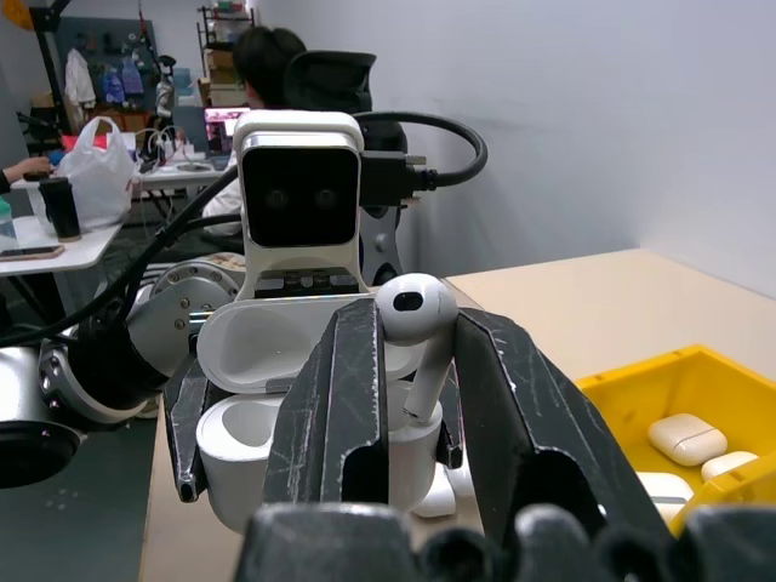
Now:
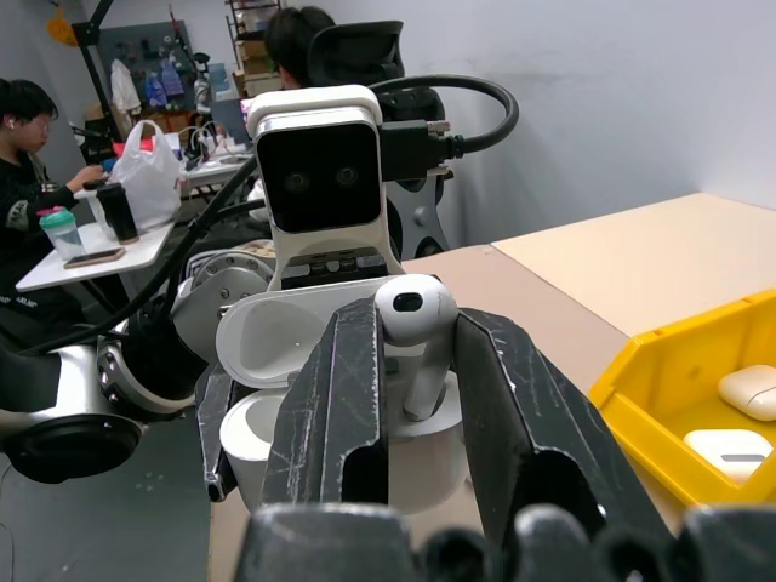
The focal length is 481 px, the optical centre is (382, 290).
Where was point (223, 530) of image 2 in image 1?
[157, 554]
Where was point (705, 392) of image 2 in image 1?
[636, 435]
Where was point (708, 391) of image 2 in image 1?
[640, 434]
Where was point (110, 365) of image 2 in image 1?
[54, 370]
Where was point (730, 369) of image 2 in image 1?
[659, 415]
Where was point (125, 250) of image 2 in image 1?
[64, 248]
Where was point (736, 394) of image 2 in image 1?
[663, 440]
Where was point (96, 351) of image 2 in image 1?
[39, 354]
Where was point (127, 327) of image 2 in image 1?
[77, 332]
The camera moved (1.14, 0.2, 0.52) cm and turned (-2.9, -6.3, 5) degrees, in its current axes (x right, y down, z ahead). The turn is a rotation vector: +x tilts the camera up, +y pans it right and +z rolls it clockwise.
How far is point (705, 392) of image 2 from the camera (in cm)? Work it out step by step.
In image 1: (636, 435)
Lens distortion: small
Without the rotation = (636, 435) rotated by (2.9, 6.3, -5) degrees = (716, 392)
Disparity in x = 716 - 705 = 11 px
Pixels from centre = 716 - 382 = 334 px
Depth = (focal length · move right - pixels from centre · move ahead) / disparity = (481 · 1.14 - 334 · 0.52) / 11 = (548.34 - 173.68) / 11 = 374.66 / 11 = 34.1 cm
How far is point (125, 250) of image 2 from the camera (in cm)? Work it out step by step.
In image 1: (64, 248)
Lens distortion: small
Without the rotation = (64, 248) rotated by (2.9, 6.3, -5) degrees = (131, 251)
Disparity in x = 131 - 125 = 6 px, too small to triangulate
Depth ≈ 131.9 cm
